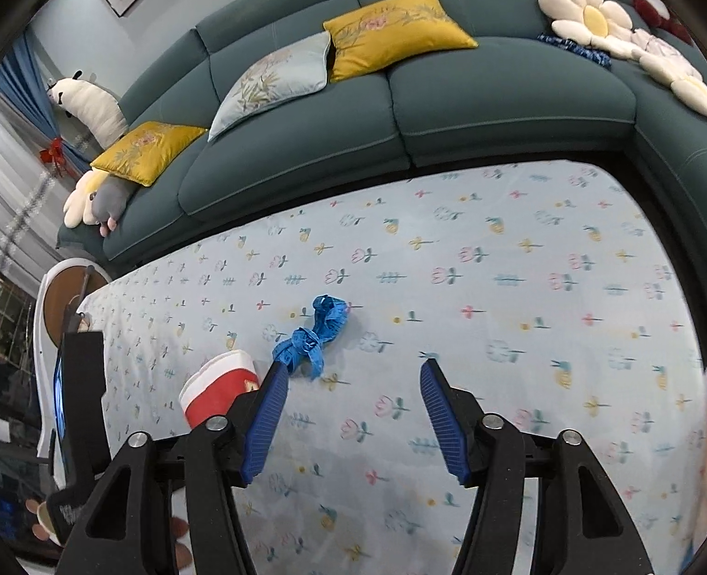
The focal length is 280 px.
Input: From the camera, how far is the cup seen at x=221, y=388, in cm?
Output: 20 centimetres
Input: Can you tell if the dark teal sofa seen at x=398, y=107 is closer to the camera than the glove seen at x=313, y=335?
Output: no
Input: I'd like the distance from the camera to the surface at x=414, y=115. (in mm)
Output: 543 millimetres
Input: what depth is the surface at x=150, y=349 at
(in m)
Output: 0.32 metres
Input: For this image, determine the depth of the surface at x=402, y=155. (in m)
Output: 0.65 metres
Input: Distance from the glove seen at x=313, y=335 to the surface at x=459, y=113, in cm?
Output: 58 centimetres
